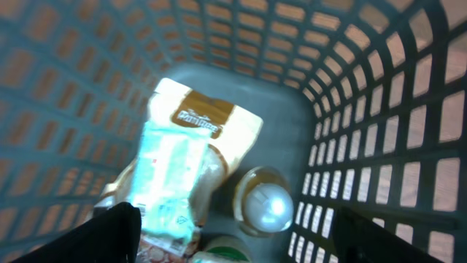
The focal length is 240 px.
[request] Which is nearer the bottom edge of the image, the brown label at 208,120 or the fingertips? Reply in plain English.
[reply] The fingertips are closer to the bottom edge than the brown label at 208,120.
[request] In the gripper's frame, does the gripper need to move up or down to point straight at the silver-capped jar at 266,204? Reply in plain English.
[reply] It's down in the gripper's frame.
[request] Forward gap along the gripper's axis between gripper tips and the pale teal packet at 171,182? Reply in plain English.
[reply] About 138 mm along the axis.
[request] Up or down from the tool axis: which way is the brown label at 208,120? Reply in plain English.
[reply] In the gripper's frame, the vertical direction toward the brown label at 208,120 is down.
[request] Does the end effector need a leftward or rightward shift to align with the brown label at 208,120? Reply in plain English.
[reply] My answer: left.
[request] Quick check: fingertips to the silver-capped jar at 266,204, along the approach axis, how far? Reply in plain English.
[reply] Approximately 45 mm.
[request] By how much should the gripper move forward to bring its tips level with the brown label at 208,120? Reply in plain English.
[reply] Something like 210 mm.
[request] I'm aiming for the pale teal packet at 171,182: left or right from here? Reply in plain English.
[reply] I'd say left.
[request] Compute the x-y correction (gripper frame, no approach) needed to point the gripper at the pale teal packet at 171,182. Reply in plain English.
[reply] You'd move 68 mm to the left and 91 mm down.
